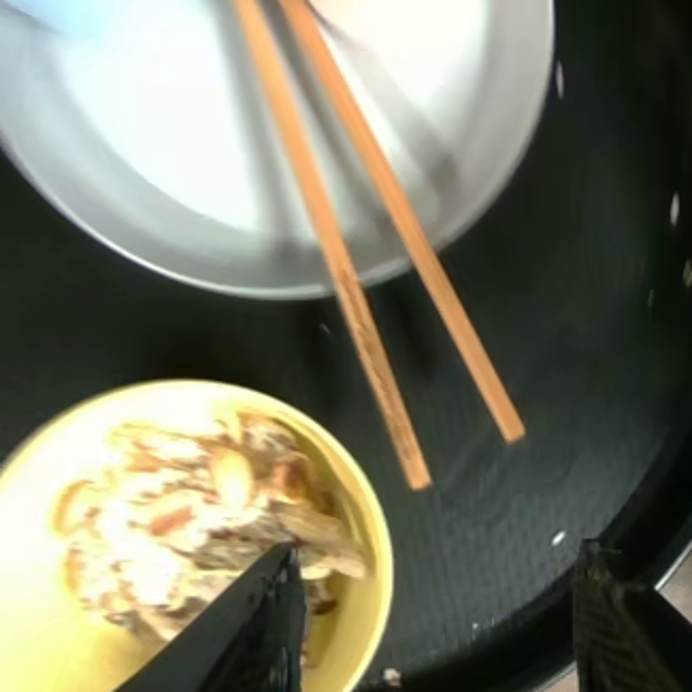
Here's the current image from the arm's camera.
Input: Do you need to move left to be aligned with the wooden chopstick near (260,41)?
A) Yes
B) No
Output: A
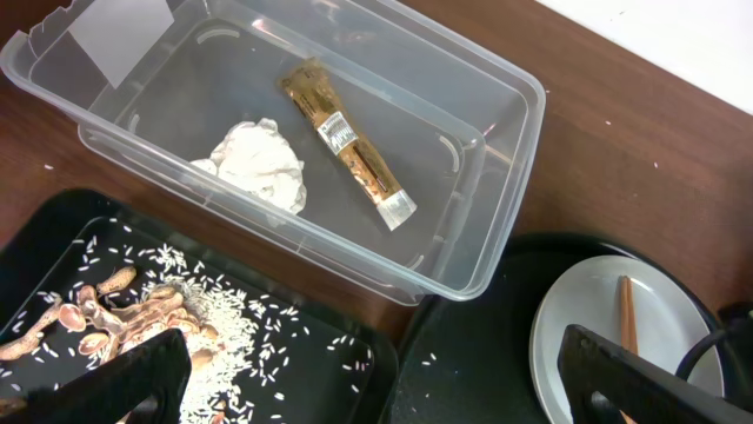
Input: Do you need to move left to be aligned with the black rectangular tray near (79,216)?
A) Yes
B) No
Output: A
